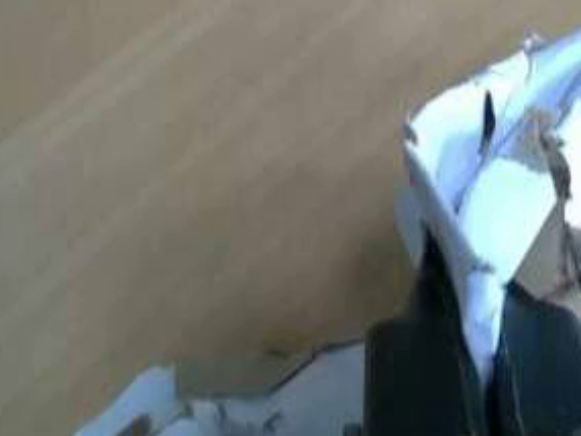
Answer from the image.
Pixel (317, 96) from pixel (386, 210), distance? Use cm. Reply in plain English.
From pixel (317, 96) to pixel (386, 210) it is 4.5 centimetres.
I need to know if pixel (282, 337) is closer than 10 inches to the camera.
yes
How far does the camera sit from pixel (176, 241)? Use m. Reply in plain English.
Seen from the camera, pixel (176, 241) lies at a depth of 0.232 metres.
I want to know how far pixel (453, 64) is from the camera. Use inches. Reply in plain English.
The range from the camera to pixel (453, 64) is 10.1 inches.
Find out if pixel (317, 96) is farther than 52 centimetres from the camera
no
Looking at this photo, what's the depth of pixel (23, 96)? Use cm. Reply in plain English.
Pixel (23, 96) is at a depth of 26.1 centimetres.
